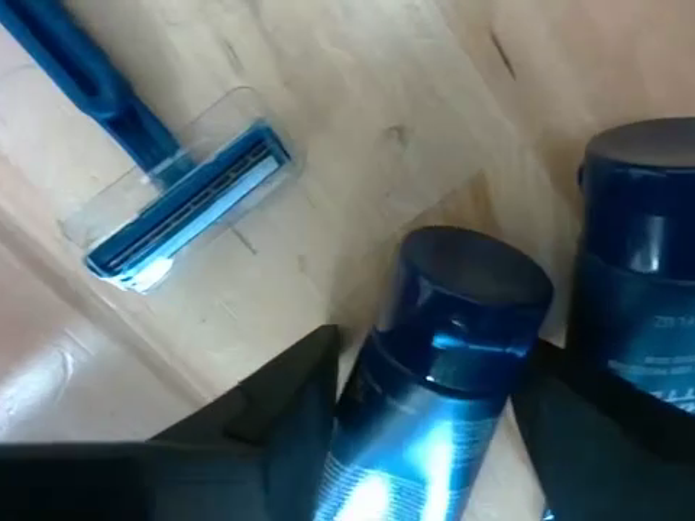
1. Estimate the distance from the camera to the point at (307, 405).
7.7 centimetres
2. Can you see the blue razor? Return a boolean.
true
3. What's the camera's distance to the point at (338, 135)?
9.0 centimetres
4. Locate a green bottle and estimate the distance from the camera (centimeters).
I can't answer that: there isn't a green bottle in the photo.
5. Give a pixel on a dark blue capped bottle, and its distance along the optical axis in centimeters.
(471, 311), 7.2 centimetres
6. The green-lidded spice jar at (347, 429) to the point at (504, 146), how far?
There isn't a green-lidded spice jar in this view.
